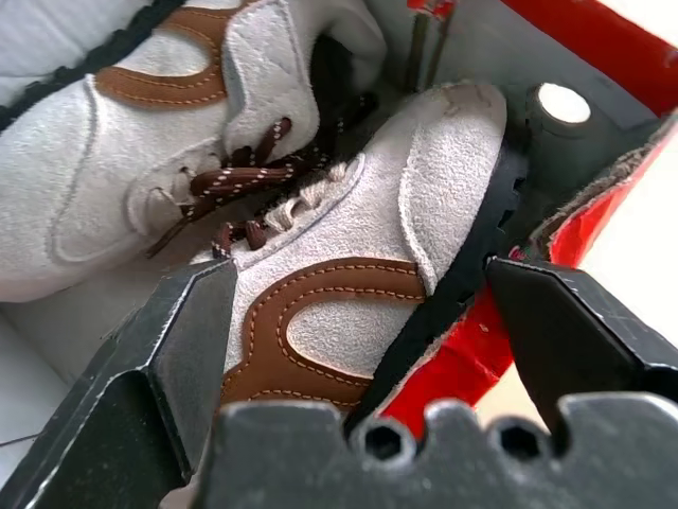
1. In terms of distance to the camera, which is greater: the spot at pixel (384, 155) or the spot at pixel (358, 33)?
spot at pixel (358, 33)
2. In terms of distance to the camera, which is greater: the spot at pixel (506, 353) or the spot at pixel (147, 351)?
spot at pixel (506, 353)
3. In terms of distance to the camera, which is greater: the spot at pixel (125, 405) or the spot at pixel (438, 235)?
spot at pixel (438, 235)
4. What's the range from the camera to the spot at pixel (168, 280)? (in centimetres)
8.0
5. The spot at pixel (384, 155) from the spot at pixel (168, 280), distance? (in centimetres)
6.6
